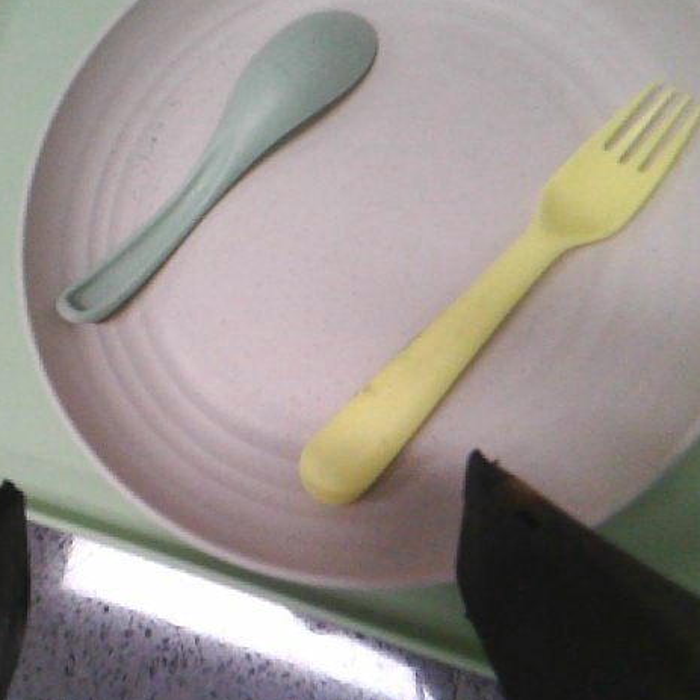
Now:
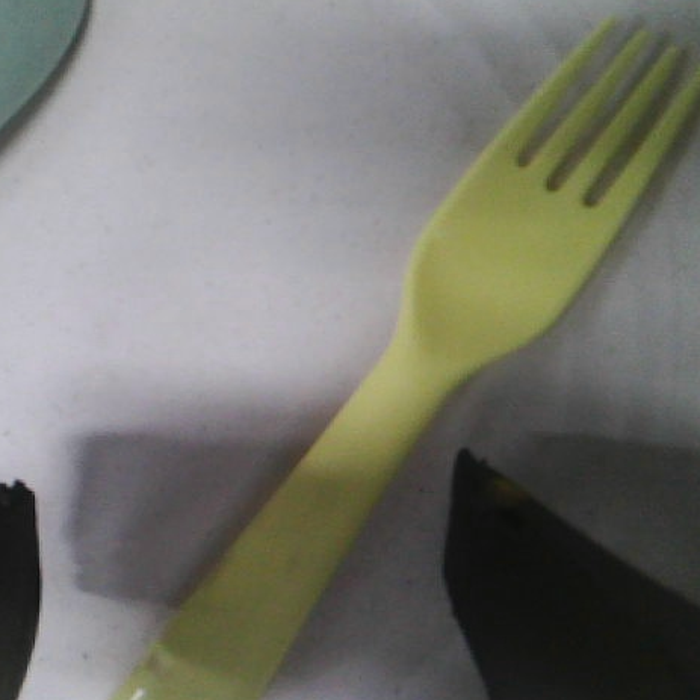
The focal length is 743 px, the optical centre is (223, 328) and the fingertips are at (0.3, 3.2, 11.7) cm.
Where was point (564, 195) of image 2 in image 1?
[628, 166]
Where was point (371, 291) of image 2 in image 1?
[516, 208]
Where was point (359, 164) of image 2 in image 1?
[516, 146]
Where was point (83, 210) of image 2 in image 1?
[355, 157]
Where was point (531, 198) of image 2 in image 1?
[610, 166]
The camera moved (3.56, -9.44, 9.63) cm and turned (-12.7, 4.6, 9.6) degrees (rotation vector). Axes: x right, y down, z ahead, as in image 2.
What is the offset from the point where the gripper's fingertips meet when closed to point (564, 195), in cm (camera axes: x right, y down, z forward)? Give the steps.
Same point in image 1: (628, 166)
Lens distortion: small
Corrected for the turn = (628, 166) rotated by (12.7, -4.6, -9.6) degrees = (537, -73)
Disparity in y = -73 - 195 = -268 px
Pixels from centre = -73 - 328 = -401 px
Depth = (focal length * move down - pixels from centre * move ahead) / disparity = (743 * (-9.44) - (-401) * 9.63) / (-268) = (-7013.92 - (-3861.63)) / (-268) = -3152.29 / (-268) = 11.8 cm
Right of the camera = (x - centre x) * depth / focal length = (564 - 223) * 11.8 / 743 = 5.4 cm
Down from the camera = (y - centre y) * depth / focal length = (195 - 328) * 11.8 / 743 = -2.1 cm
From the fingertips = (right, down, depth) - fingertips = (5.4, -2.1, 11.8) - (0.3, 3.2, 11.7) = (5.1, -5.3, 0.1) cm
Would the fingertips close on that exact spot? no
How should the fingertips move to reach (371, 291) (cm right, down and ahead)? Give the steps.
Same point in image 1: (516, 208)
Lens distortion: small
Corrected for the turn = (516, 208) rotated by (12.7, -4.6, -9.6) degrees = (428, -9)
Disparity in y = -9 - 291 = -300 px
Pixels from centre = -9 - 328 = -337 px
Depth = (focal length * move down - pixels from centre * move ahead) / disparity = (743 * (-9.44) - (-337) * 9.63) / (-300) = (-7013.92 - (-3245.31)) / (-300) = -3768.61 / (-300) = 12.6 cm
Right of the camera = (x - centre x) * depth / focal length = (371 - 223) * 12.6 / 743 = 2.5 cm
Down from the camera = (y - centre y) * depth / focal length = (291 - 328) * 12.6 / 743 = -0.6 cm
From the fingertips = (right, down, depth) - fingertips = (2.5, -0.6, 12.6) - (0.3, 3.2, 11.7) = (2.2, -3.8, 0.9) cm
Would the fingertips close on that exact spot? no
